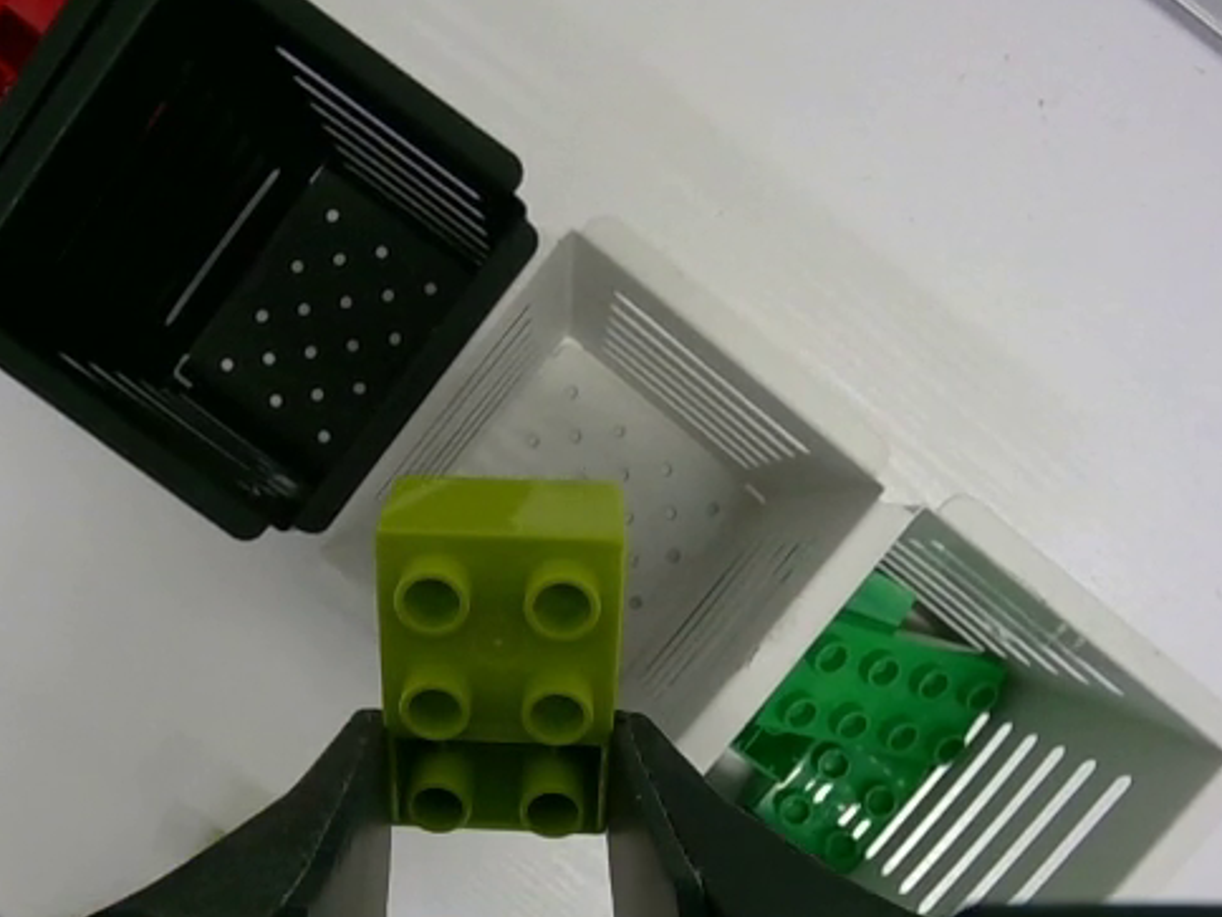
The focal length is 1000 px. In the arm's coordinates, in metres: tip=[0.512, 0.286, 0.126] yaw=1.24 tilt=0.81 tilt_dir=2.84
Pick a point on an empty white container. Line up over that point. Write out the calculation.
Empty white container: at (645, 458)
Going straight down, the gripper lands at: (502, 727)
Offset right in the image ≈ 0.035 m
Offset up in the image ≈ 0.050 m
Image right, in the arm's axes = (cos(yaw), sin(yaw)) = (cos(1.24), sin(1.24)) = (0.325, 0.946)
Image up, in the arm's axes = (-sin(yaw), cos(yaw)) = (-0.946, 0.325)
Move = offset right × image right + offset up × image up = 0.035 × (0.325, 0.946) + 0.050 × (-0.946, 0.325) = (-0.036, 0.049) m
New position = tip + move = (0.512, 0.286) + (-0.036, 0.049) = (0.476, 0.335) m
Length of the move = √((-0.036)² + 0.049²) = 0.061 m
Lined up before moving (within 0.02 m)? 0.061 ≥ 0.02, so no
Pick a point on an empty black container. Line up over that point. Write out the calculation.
Empty black container: at (241, 241)
Going straight down, the gripper lands at: (502, 727)
Offset right in the image ≈ -0.076 m
Offset up in the image ≈ 0.108 m
Image right, in the arm's axes = (cos(yaw), sin(yaw)) = (cos(1.24), sin(1.24)) = (0.325, 0.946)
Image up, in the arm's axes = (-sin(yaw), cos(yaw)) = (-0.946, 0.325)
Move = offset right × image right + offset up × image up = -0.076 × (0.325, 0.946) + 0.108 × (-0.946, 0.325) = (-0.127, -0.037) m
New position = tip + move = (0.512, 0.286) + (-0.127, -0.037) = (0.385, 0.249) m
Length of the move = √((-0.127)² + (-0.037)²) = 0.132 m
Lined up before moving (within 0.02 m)? 0.132 ≥ 0.02, so no
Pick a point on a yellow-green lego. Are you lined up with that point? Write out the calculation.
Yellow-green lego: at (498, 574)
Going straight down, the gripper lands at: (502, 727)
Offset right in the image ≈ 0.000 m
Offset up in the image ≈ 0.023 m
Image right, in the arm's axes = (cos(yaw), sin(yaw)) = (cos(1.24), sin(1.24)) = (0.325, 0.946)
Image up, in the arm's axes = (-sin(yaw), cos(yaw)) = (-0.946, 0.325)
Move = offset right × image right + offset up × image up = 0.000 × (0.325, 0.946) + 0.023 × (-0.946, 0.325) = (-0.022, 0.007) m
New position = tip + move = (0.512, 0.286) + (-0.022, 0.007) = (0.490, 0.293) m
Length of the move = √((-0.022)² + 0.007²) = 0.023 m
Lined up (within 0.02 m)? 0.023 ≥ 0.02, so no
